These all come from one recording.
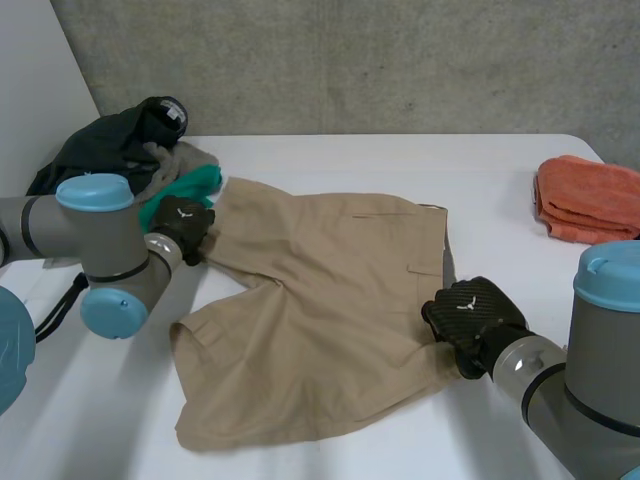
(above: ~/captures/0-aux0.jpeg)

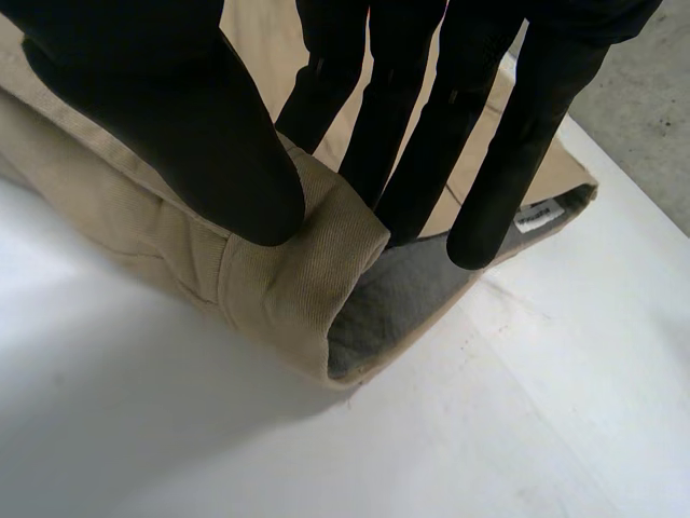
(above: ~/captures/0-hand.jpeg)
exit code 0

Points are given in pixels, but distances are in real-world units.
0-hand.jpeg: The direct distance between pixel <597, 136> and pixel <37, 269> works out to 72.2 centimeters.
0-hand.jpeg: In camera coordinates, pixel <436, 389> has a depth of 19.6 centimeters.
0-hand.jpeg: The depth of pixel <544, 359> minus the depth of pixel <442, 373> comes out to 4.7 centimeters.
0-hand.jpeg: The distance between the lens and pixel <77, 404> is 12.5 centimeters.
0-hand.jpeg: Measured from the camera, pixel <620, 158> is 62.6 centimeters away.
